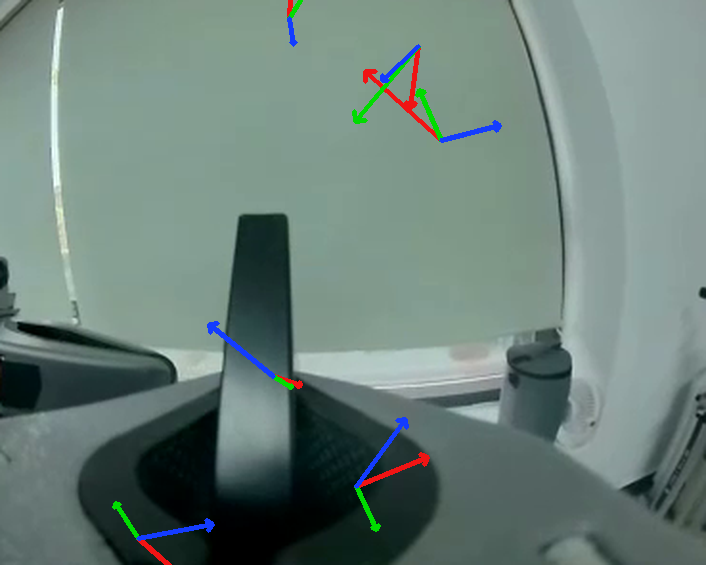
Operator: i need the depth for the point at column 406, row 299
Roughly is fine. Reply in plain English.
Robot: Depth: 0.86 meters.
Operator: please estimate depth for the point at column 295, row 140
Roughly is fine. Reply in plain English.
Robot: It's roughly 0.74 meters from the lens.
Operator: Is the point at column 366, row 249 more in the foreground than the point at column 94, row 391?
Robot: no
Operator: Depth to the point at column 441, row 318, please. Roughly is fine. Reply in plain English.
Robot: Approximately 0.87 meters.
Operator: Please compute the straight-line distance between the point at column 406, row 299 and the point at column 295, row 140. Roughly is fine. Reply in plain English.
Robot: Estimated: 0.55 meters.
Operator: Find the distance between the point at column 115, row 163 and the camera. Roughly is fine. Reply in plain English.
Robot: That's 0.74 meters.
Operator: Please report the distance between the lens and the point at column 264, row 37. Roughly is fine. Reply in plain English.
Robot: Around 0.65 meters.
